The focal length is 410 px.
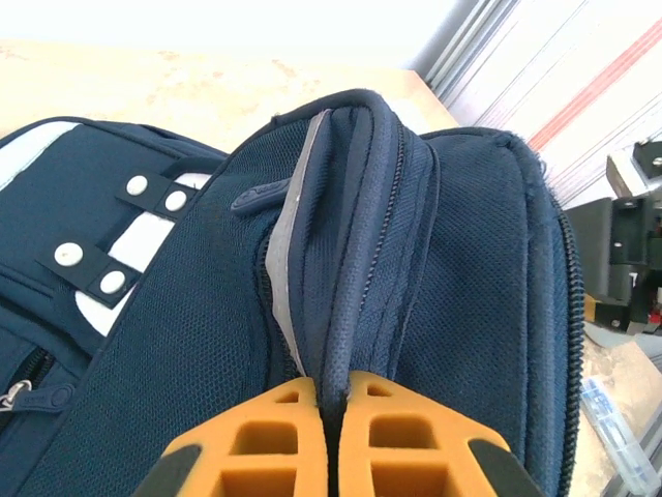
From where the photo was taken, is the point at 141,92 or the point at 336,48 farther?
the point at 336,48

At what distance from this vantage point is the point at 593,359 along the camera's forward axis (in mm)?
556

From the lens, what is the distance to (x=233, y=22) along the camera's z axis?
57.2 centimetres

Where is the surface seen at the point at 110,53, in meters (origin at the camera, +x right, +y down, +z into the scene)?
(-0.263, -0.236, 0.485)

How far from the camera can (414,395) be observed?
0.258ft

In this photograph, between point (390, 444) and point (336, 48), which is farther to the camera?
point (336, 48)

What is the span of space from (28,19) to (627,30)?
2.670 feet

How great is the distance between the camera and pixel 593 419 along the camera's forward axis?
0.485 m

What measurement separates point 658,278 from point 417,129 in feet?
1.478

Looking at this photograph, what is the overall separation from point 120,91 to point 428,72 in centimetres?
66.2

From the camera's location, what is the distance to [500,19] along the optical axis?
2.472ft

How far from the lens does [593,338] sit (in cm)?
58.2

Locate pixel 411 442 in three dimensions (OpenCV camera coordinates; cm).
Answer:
(1.5, 3.5, 7.2)

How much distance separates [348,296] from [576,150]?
77.9 cm

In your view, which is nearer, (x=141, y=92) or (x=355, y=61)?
(x=141, y=92)

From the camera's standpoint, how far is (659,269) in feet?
0.712

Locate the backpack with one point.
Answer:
(434,269)

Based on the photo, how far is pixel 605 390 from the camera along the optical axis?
19.92 inches
